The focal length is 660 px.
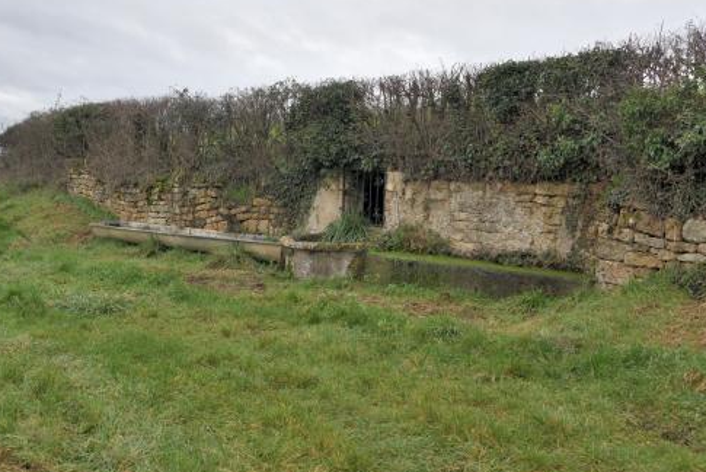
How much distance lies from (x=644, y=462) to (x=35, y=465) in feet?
10.4

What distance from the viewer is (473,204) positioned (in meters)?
9.01

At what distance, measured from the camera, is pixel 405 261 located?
850cm

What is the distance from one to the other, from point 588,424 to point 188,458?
2300 mm

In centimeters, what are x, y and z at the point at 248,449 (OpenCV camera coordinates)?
(-57, 116, 366)

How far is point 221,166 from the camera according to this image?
41.6ft

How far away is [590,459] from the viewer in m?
3.58

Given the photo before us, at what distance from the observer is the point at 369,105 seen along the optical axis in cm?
1058

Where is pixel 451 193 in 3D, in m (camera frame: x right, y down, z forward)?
(1.38, -0.61, 9.27)

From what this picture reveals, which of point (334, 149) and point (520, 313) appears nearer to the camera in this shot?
point (520, 313)

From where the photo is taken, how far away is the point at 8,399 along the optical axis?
4264 millimetres

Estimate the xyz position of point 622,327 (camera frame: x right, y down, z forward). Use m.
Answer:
(2.30, 0.77, 5.73)

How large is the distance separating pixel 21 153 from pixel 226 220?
441 inches

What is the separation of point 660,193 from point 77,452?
5718 mm

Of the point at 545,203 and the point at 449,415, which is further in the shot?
the point at 545,203

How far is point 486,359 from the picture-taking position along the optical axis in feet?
17.1

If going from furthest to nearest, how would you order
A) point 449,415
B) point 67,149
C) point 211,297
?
point 67,149
point 211,297
point 449,415

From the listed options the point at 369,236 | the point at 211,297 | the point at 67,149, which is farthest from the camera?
the point at 67,149

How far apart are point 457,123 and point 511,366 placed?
506cm

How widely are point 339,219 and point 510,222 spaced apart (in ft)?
10.1

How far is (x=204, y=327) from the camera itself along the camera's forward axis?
6246 mm

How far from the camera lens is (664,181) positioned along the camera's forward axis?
667cm

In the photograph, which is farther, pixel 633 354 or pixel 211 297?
pixel 211 297
